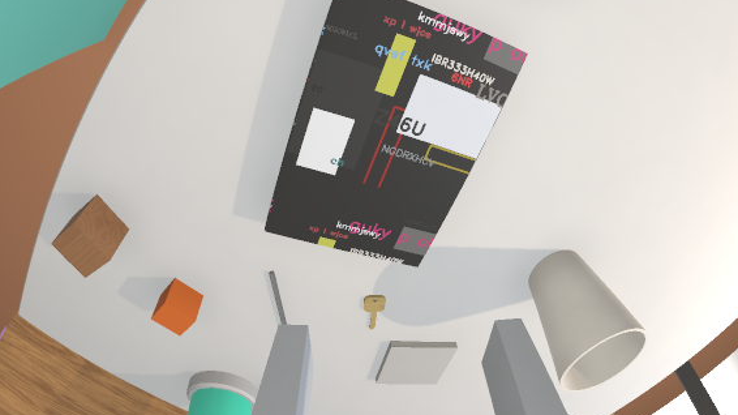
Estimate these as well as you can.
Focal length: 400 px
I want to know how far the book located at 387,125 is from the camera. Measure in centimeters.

Approximately 24.1 centimeters.

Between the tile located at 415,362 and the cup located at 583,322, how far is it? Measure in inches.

The distance is about 7.7 inches.

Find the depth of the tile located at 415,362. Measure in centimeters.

It's roughly 40.4 centimeters from the lens.

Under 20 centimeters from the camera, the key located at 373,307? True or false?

False

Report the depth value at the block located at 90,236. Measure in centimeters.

Looks like 24.7 centimeters.

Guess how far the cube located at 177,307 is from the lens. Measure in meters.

0.305 meters or so.

